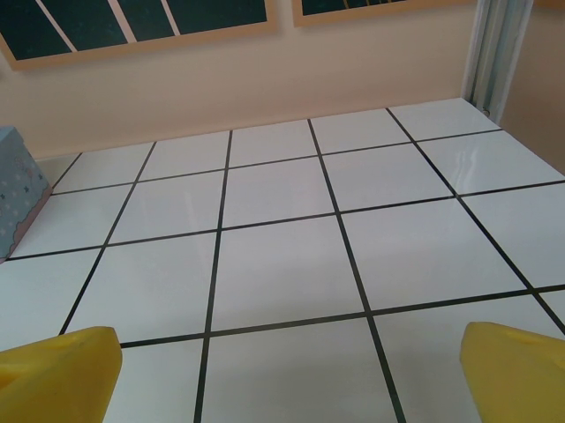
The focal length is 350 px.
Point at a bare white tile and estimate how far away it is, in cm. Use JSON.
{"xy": [306, 374], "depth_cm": 18.7}
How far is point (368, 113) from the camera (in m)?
0.44
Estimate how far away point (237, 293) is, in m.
0.24
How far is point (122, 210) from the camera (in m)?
0.34
